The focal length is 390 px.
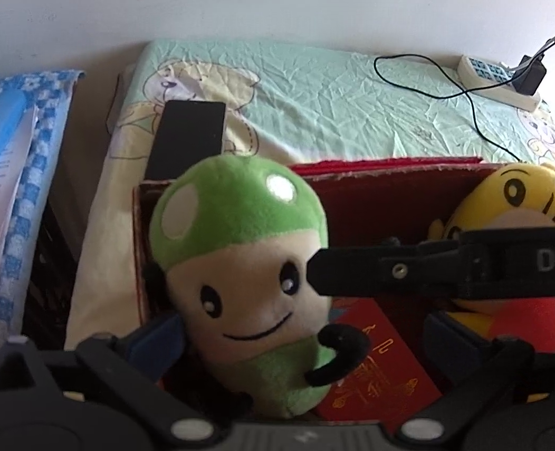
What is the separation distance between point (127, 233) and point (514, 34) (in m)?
0.74

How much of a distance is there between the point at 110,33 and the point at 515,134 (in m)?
0.67

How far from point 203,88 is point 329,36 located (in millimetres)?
253

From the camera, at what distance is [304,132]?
1.462 feet

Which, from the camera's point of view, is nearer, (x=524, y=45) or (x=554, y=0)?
(x=554, y=0)

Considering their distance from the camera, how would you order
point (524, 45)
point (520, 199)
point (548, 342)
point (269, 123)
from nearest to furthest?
1. point (548, 342)
2. point (520, 199)
3. point (269, 123)
4. point (524, 45)

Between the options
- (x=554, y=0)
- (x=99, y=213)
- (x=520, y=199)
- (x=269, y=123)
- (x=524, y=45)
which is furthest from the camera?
(x=524, y=45)

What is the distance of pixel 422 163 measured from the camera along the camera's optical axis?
0.24 metres

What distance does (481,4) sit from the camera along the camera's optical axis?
54.2cm

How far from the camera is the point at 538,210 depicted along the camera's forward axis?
0.682ft

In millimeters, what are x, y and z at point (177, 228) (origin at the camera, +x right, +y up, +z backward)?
(-34, -1, -130)

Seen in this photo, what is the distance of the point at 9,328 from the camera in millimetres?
269

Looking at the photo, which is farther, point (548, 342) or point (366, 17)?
point (366, 17)

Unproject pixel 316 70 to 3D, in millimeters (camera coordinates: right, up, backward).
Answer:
(54, 226, -542)

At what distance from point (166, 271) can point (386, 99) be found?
18.85 inches

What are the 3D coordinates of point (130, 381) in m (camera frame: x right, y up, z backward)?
(-0.032, -0.033, -0.075)

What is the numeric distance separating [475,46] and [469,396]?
0.74m

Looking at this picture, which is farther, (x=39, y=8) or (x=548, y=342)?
(x=39, y=8)

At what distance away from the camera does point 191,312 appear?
0.14m

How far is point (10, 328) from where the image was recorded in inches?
10.63

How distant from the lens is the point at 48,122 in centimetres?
41.0

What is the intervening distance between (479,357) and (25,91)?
22.90 inches

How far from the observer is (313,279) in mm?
143
